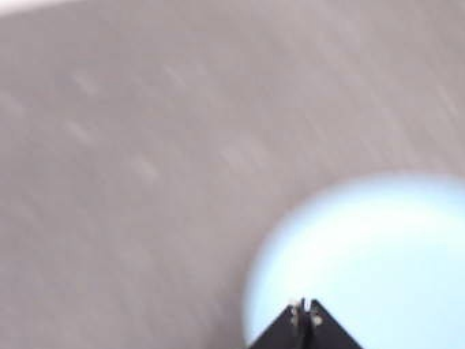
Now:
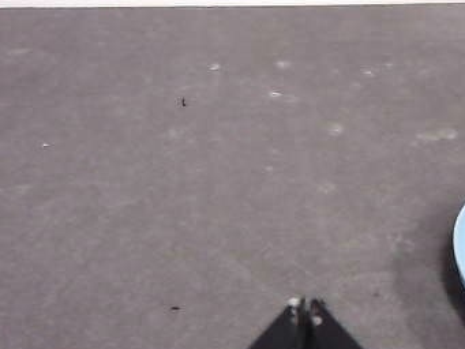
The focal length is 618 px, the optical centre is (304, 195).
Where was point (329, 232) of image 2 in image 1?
[140, 313]
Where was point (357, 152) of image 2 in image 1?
[166, 194]
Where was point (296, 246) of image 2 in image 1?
[109, 340]
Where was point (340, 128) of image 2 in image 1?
[147, 165]
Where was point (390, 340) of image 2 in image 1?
out of view
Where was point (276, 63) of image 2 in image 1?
[75, 81]
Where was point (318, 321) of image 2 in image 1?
on the gripper
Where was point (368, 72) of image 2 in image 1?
[174, 76]
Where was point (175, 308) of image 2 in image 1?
out of view
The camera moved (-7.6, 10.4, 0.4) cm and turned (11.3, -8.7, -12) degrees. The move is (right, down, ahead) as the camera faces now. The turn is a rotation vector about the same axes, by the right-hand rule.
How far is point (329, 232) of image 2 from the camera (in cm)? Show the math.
Same point in image 1: (140, 313)
Lens distortion: small
Without the rotation = (140, 313) rotated by (-11.3, 8.7, 12) degrees = (197, 411)
Shift in y = 411 − 232 = 179 px
Pixels from centre = 411 − 195 = 216 px
Depth = (focal length × move down − pixels from centre × move ahead) / shift = (618 × 10.4 − 216 × 0.4) / 179 = (6427.2 − 86.4) / 179 = 6340.8 / 179 = 35.4 cm
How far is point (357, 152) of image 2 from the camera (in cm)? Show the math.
Same point in image 1: (166, 194)
Lens distortion: small
Without the rotation = (166, 194) rotated by (-11.3, 8.7, 12) degrees = (251, 296)
Shift in y = 296 − 152 = 144 px
Pixels from centre = 296 − 195 = 101 px
Depth = (focal length × move down − pixels from centre × move ahead) / shift = (618 × 10.4 − 101 × 0.4) / 144 = (6427.2 − 40.4) / 144 = 6386.8 / 144 = 44.4 cm
